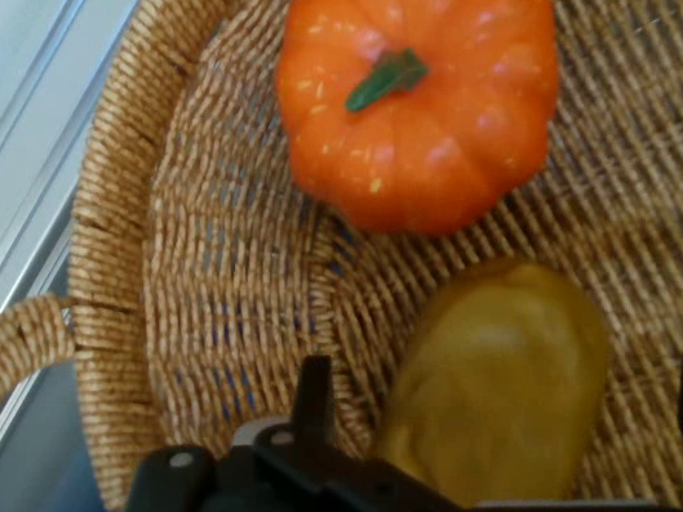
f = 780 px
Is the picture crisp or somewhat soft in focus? Somewhat soft
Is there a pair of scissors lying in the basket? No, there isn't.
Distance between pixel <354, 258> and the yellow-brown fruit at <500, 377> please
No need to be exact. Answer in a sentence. Measured point to point, pixel <354, 258> and the yellow-brown fruit at <500, 377> are 84 millimeters apart.
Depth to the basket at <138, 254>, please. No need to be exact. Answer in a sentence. The range from the camera to the basket at <138, 254> is 221 millimeters.
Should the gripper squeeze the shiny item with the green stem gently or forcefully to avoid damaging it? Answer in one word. Gently
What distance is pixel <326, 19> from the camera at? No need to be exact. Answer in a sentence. Pixel <326, 19> has a depth from the camera of 205 millimeters.
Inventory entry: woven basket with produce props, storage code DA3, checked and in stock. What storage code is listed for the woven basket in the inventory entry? DA3
